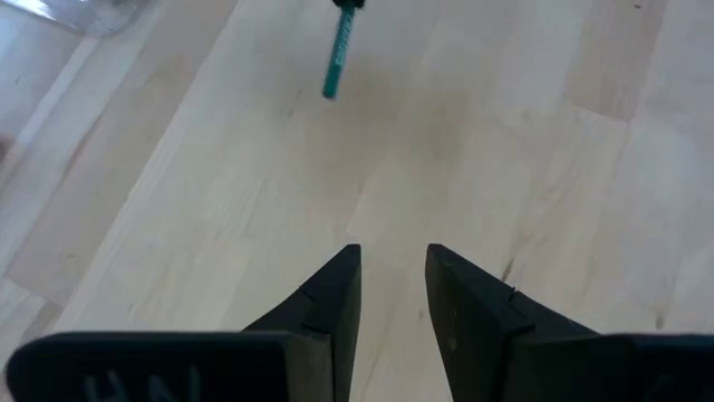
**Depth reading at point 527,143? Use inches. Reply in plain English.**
Approximately 9.1 inches.

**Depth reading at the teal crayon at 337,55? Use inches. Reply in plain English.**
Approximately 8.4 inches.

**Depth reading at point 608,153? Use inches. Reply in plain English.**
Approximately 9.0 inches.

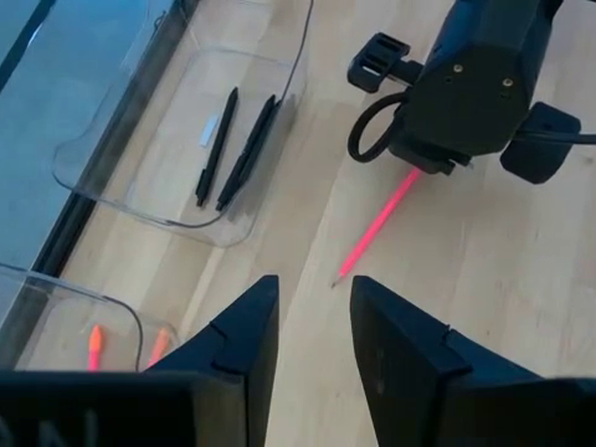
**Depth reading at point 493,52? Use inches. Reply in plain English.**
Approximately 8.3 inches.

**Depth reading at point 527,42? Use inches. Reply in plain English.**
Approximately 8.5 inches.

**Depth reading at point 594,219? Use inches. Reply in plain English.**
Approximately 15.5 inches.

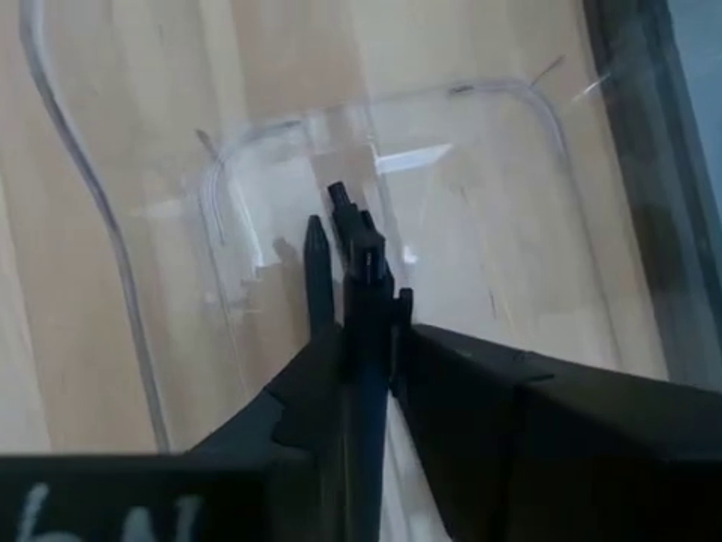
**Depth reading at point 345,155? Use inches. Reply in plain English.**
Approximately 7.5 inches.

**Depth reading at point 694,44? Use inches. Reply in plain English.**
Approximately 7.8 inches.

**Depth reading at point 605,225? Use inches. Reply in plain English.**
Approximately 8.1 inches.

